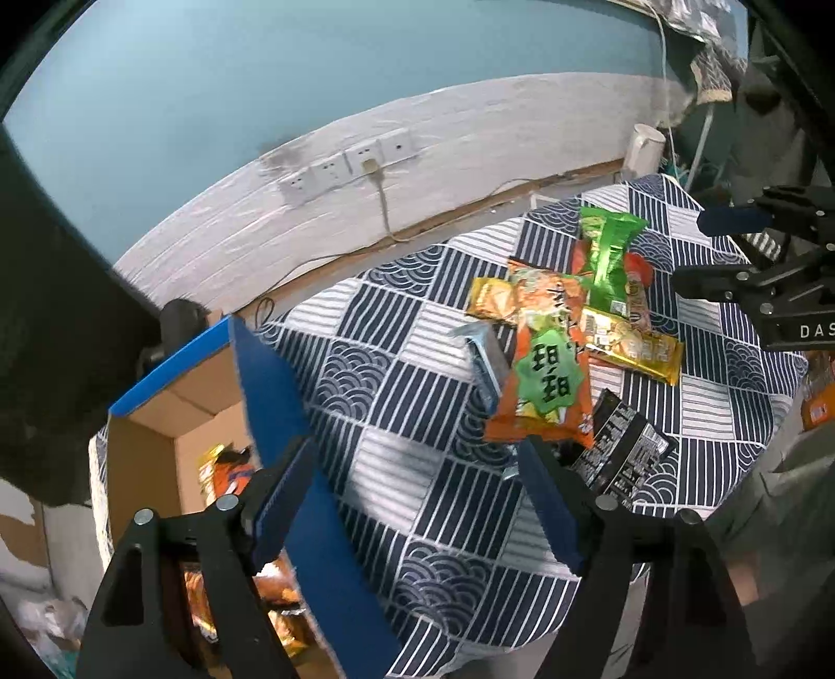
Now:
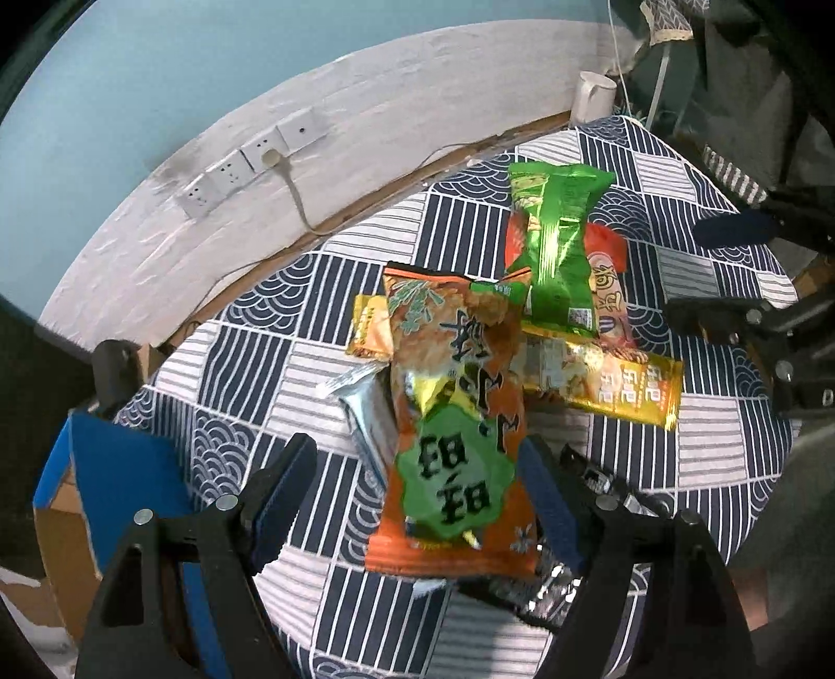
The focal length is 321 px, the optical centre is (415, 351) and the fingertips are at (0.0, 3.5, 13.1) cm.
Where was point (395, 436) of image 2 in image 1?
[502, 363]
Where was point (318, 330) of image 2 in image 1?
[443, 297]
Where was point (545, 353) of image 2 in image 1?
[597, 324]
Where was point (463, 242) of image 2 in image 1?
[545, 255]
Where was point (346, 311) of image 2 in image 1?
[465, 287]
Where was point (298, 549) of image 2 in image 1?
[419, 443]
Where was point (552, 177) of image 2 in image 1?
[608, 219]
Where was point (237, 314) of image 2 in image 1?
[378, 277]
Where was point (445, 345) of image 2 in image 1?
[550, 299]
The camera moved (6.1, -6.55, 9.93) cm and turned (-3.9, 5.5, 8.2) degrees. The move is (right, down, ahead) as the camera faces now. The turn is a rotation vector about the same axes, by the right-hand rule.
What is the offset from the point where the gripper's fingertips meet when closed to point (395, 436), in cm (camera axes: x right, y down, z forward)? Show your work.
In image 1: (502, 363)
Lens distortion: small
Without the rotation = (502, 363) rotated by (3.9, -5.5, -8.2) degrees = (469, 331)
Parallax in y = 331 − 436 = -105 px
Pixels from centre = 331 − 351 = -20 px
Depth = (focal length × move down − pixels from centre × move ahead) ÷ parallax = (321 × (-6.55) − (-20) × 9.93) ÷ (-105) = (-2102.55 − (-198.6)) ÷ (-105) = -1903.95 ÷ (-105) = 18.1 cm
Right of the camera = (x − centre x) × depth ÷ focal length = (395 − 415) × 18.1 ÷ 321 = -1.1 cm
Down from the camera = (y − centre y) × depth ÷ focal length = (436 − 351) × 18.1 ÷ 321 = 4.8 cm
From the fingertips = (right, down, depth) − fingertips = (-1.1, 4.8, 18.1) − (0.0, 3.5, 13.1) = (-1.1, 1.3, 5.0) cm
If I closed now, would that point be between the fingertips? no
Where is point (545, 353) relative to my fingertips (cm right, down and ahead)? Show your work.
In image 1: (597, 324)
Lens distortion: too large to triangulate
Depth by eye ≈ 17.0 cm
Right of the camera ≈ 7.3 cm
Down from the camera ≈ 0.1 cm
From the fingertips = (right, down, depth) − fingertips = (7.3, 0.1, 17.0) − (0.0, 3.5, 13.1) = (7.3, -3.4, 3.9) cm
If I closed now, would that point be between the fingertips? no
